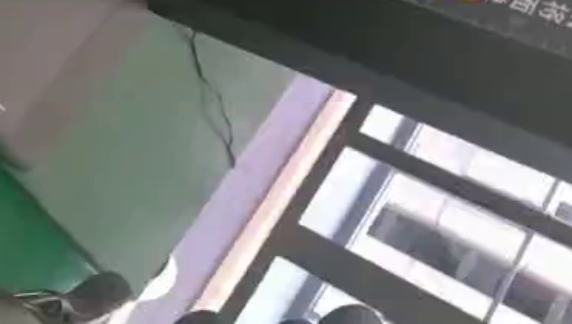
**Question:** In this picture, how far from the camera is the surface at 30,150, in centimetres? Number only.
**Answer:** 43

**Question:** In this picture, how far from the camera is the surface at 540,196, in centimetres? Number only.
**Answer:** 314

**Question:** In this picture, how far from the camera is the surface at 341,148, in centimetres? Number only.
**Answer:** 329

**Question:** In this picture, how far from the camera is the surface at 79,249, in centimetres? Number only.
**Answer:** 59

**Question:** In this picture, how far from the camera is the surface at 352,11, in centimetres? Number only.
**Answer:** 40

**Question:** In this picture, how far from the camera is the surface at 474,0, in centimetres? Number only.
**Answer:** 39

